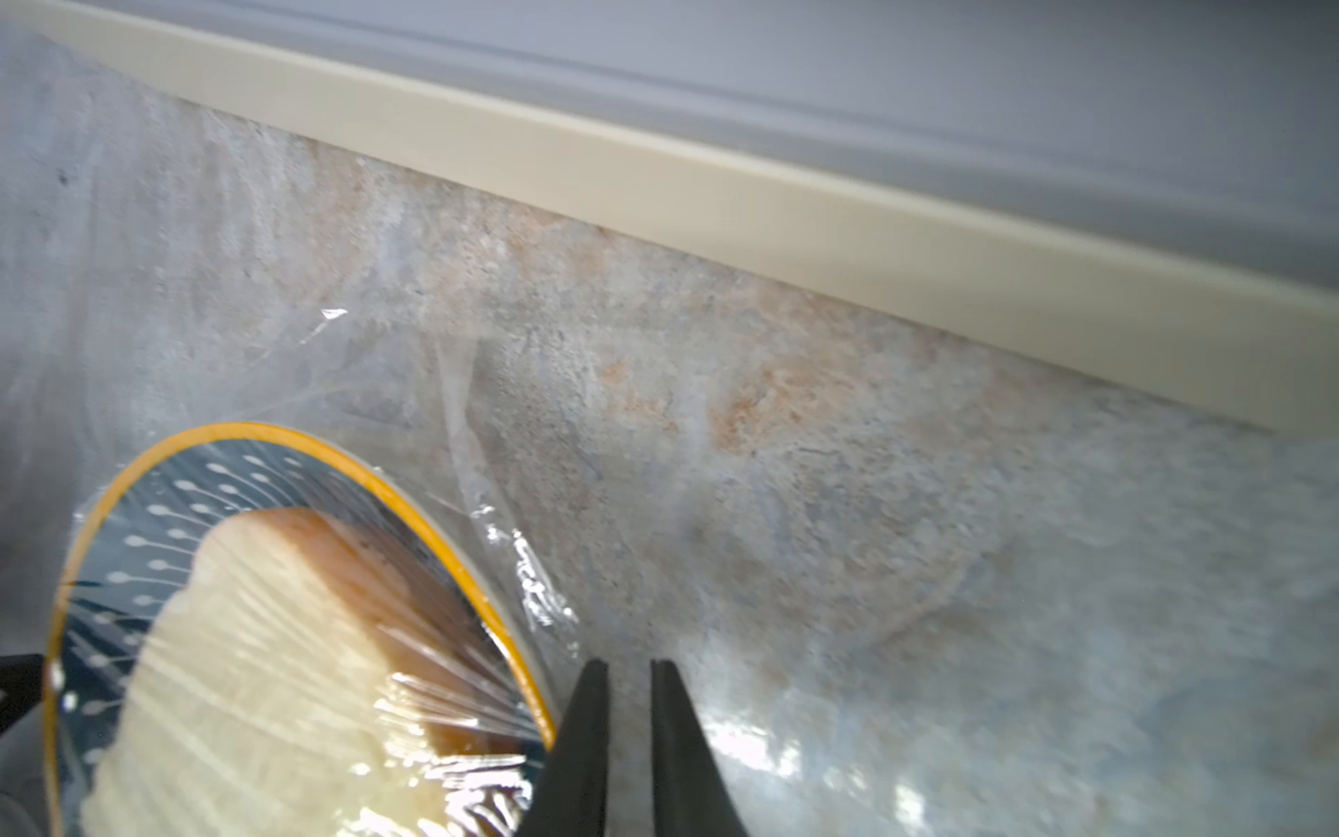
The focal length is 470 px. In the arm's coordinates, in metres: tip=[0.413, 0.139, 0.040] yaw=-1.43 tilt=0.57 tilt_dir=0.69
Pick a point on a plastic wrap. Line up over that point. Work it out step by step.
Plastic wrap: pixel (314, 635)
Where the gripper would land: (678, 630)
Error right in the picture: about -0.078 m
Error up in the picture: about 0.002 m
Picture right, in the arm's axes = (cos(yaw), sin(yaw)) = (cos(-1.43), sin(-1.43)) = (0.140, -0.990)
Picture up, in the arm's axes = (-sin(yaw), cos(yaw)) = (0.990, 0.140)
Move = error right * picture right + error up * picture up = -0.078 * (0.140, -0.990) + 0.002 * (0.990, 0.140) = (-0.009, 0.077) m
Target = tip + move = (0.413, 0.139) + (-0.009, 0.077) = (0.404, 0.216) m
Distance to move = sqrt((-0.009)^2 + 0.077^2) = 0.078 m
Lined up to begin with (within 0.02 m)? 0.078 >= 0.02, so no
